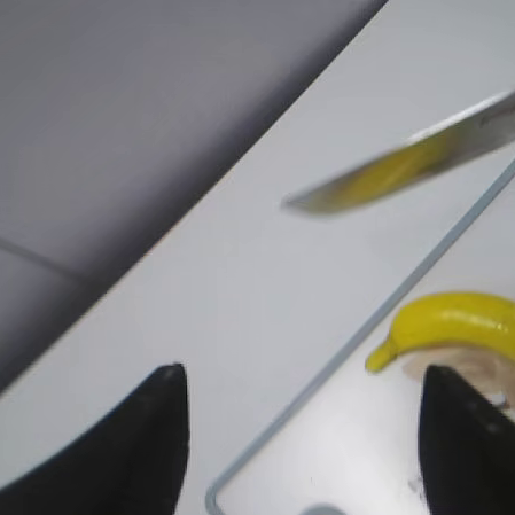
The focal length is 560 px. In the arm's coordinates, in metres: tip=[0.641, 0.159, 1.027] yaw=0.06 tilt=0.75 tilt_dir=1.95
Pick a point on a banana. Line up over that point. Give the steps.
Banana: at (490, 321)
Spot straight below the gripper: (414, 447)
Gap right in the picture ≈ 0.051 m
Gap up in the picture ≈ 0.069 m
Picture right, in the arm's axes = (cos(yaw), sin(yaw)) = (cos(0.06), sin(0.06)) = (0.998, 0.060)
Picture up, in the arm's axes = (-sin(yaw), cos(yaw)) = (-0.060, 0.998)
Move = gap right · picture right + gap up · picture up = 0.051 · (0.998, 0.060) + 0.069 · (-0.060, 0.998) = (0.047, 0.072) m
New position = tip + move = (0.641, 0.159) + (0.047, 0.072) = (0.688, 0.231) m
Distance to move = √(0.047² + 0.072²) = 0.086 m
Lined up before moving (within 0.02 m)? 0.086 ≥ 0.02, so no
